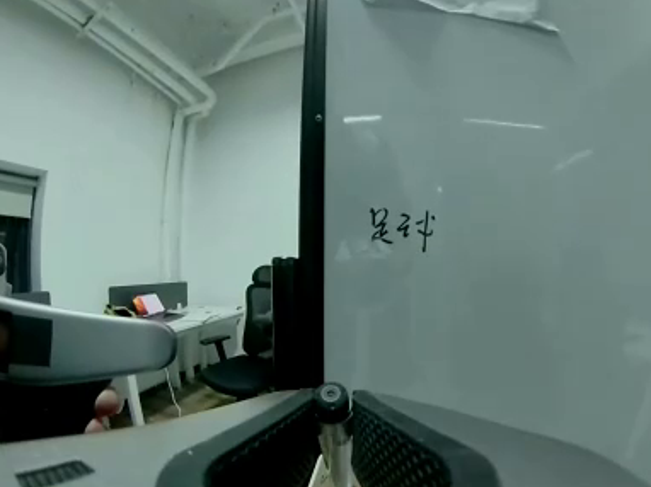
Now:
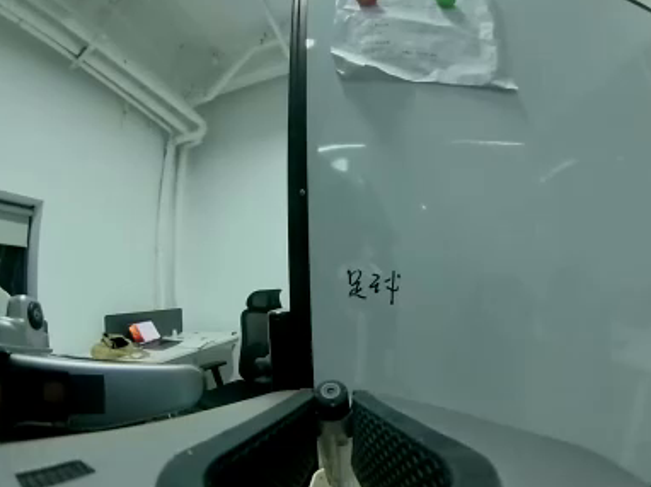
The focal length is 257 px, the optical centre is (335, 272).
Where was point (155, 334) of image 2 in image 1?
[160, 307]
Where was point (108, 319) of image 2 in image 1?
[112, 290]
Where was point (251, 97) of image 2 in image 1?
[261, 69]
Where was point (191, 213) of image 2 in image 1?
[198, 186]
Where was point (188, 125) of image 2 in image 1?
[196, 96]
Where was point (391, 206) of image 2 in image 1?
[424, 137]
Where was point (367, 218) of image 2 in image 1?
[395, 149]
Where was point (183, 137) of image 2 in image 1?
[191, 108]
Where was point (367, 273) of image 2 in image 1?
[395, 212]
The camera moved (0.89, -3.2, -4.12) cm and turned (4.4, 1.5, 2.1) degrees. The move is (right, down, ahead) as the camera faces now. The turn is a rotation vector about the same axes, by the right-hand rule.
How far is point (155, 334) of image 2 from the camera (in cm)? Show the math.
Same point in image 1: (160, 307)
Lens distortion: too large to triangulate
Depth by eye ≈ 186.4 cm
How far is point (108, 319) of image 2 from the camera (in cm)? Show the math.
Same point in image 1: (112, 290)
Lens distortion: too large to triangulate
Depth by eye ≈ 150.0 cm
